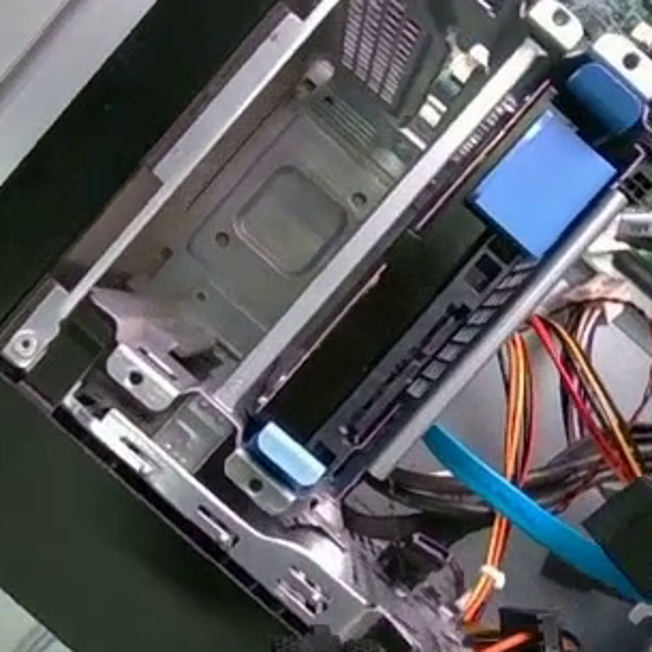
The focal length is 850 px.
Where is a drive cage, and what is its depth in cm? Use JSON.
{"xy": [255, 231], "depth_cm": 34.1}
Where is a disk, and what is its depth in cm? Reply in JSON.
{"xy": [437, 340], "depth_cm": 19.4}
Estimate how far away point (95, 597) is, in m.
0.178
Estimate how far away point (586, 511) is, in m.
0.342
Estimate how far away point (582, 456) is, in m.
0.282
